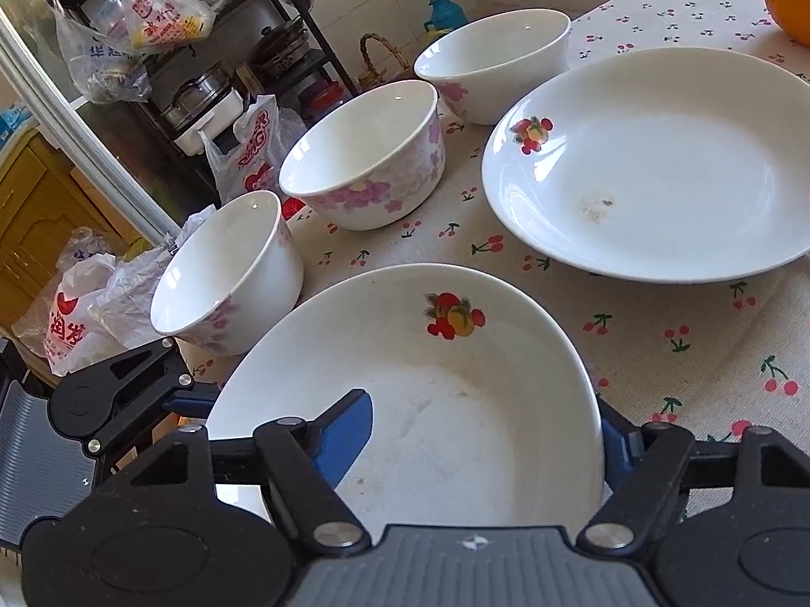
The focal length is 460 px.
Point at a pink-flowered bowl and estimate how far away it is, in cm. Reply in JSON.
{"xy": [396, 126], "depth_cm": 29.0}
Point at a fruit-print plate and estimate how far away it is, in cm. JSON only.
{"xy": [485, 432], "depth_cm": 15.2}
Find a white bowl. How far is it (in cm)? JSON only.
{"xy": [529, 36], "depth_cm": 29.2}
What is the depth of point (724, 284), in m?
0.169
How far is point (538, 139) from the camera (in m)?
0.242
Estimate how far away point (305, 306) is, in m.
0.188
